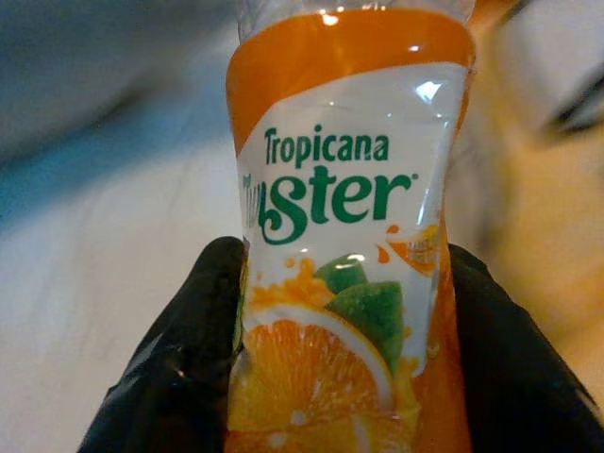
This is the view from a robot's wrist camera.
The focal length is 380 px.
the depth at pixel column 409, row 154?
approx. 6.0 centimetres
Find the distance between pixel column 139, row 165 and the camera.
approx. 21.1 centimetres
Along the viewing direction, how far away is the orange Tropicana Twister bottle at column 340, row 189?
approx. 6.0 centimetres
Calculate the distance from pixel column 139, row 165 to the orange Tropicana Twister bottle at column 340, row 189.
approx. 18.1 centimetres
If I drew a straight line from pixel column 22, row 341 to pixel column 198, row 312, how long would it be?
approx. 15.0 centimetres
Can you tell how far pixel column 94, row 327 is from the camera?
approx. 16.8 centimetres
